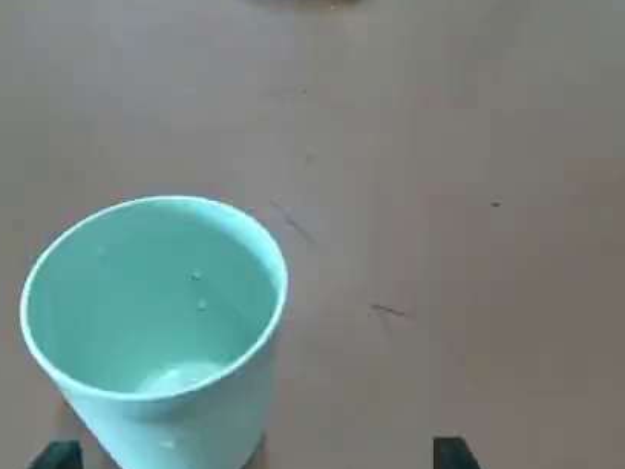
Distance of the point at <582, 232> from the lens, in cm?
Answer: roughly 31.4 cm
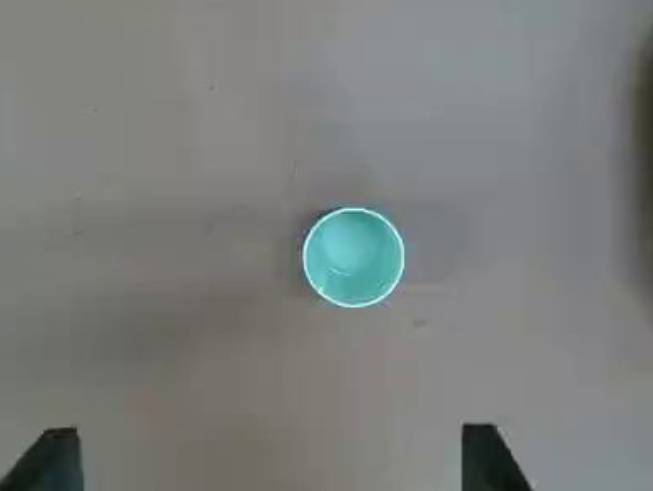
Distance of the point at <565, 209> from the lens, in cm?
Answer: roughly 56.9 cm
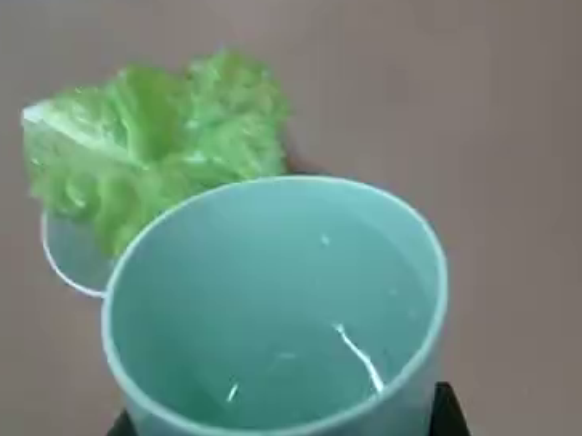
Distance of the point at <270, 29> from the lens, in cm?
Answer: roughly 42.9 cm
